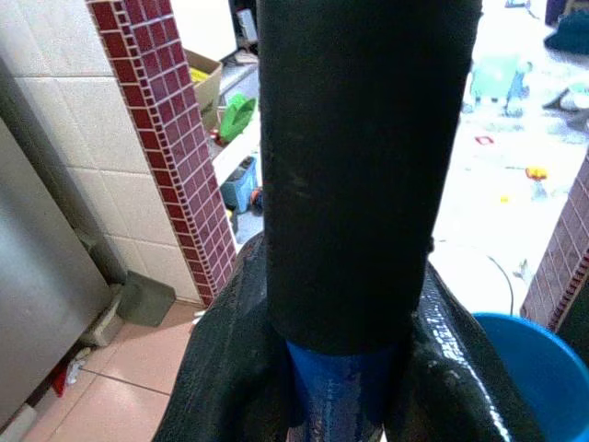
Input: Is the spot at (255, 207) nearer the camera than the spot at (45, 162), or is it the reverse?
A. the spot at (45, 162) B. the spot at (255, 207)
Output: A
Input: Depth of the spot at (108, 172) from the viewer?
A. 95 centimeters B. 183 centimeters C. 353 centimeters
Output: A
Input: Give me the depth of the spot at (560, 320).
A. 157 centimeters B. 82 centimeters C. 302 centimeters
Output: B
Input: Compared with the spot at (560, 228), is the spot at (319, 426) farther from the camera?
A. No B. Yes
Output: A
